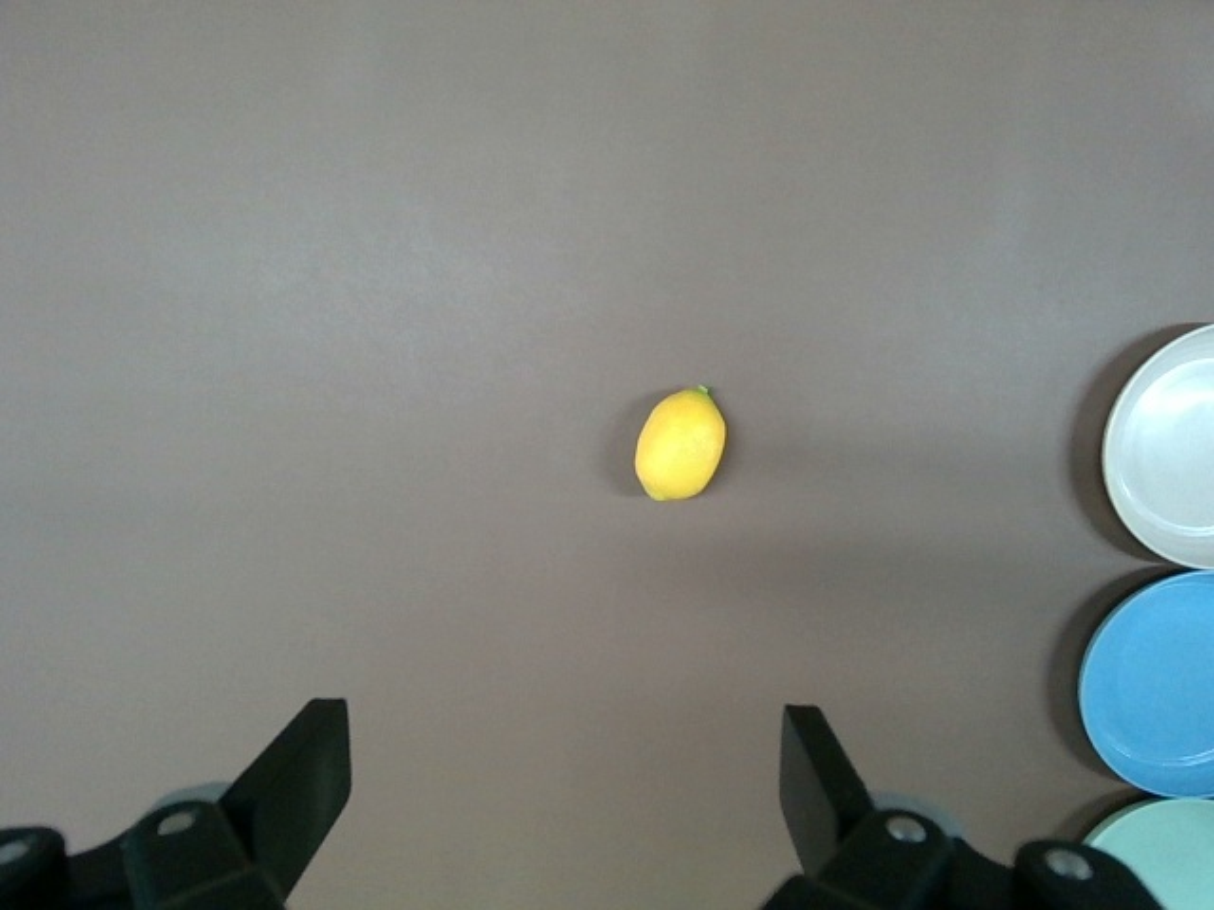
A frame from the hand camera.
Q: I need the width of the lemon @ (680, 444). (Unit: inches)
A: about 2.5 inches
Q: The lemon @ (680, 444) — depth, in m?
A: about 0.548 meters
